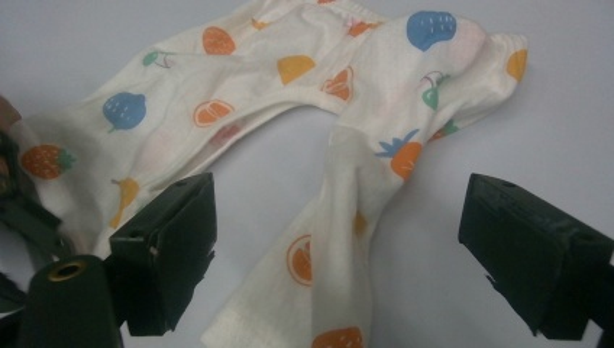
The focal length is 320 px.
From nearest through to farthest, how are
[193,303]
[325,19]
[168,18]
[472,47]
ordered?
[193,303] < [472,47] < [325,19] < [168,18]

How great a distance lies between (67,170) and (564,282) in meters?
0.263

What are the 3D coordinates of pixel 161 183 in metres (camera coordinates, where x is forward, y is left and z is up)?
(0.197, 0.091, -0.006)

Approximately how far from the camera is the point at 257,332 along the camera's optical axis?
0.480 feet

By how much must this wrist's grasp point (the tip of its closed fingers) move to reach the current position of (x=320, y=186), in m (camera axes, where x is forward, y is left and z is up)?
(0.069, 0.001, -0.001)

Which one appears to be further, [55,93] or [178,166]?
[55,93]

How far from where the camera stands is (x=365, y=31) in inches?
9.24

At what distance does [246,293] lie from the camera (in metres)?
0.155

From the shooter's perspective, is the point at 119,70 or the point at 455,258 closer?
the point at 455,258

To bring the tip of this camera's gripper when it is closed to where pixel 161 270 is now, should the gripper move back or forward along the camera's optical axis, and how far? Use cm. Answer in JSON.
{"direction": "back", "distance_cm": 4.7}

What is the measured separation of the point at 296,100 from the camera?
0.712 feet

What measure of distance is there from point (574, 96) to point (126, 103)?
30.0 centimetres

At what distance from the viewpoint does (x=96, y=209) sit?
0.639 feet

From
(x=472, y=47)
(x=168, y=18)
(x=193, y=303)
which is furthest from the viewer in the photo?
(x=168, y=18)

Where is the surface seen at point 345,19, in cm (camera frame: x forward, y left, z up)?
(24.4, -3.0, 12.0)

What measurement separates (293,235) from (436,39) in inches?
5.65

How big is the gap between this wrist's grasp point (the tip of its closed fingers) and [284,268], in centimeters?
6.5

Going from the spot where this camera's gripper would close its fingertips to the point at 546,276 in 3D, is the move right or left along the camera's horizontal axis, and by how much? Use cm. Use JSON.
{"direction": "right", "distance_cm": 4.3}

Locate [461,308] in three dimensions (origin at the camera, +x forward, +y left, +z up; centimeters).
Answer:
(14.0, -6.9, -6.0)

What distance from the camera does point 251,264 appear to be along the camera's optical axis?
0.164 metres

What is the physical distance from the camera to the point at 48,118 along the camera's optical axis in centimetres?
24.3

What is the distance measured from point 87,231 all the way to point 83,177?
0.043 meters

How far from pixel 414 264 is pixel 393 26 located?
5.70 inches

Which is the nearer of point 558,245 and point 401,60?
point 558,245

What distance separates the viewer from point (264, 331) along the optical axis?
14.6 cm

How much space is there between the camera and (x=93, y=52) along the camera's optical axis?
0.284 m

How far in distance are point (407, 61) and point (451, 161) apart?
0.066 m
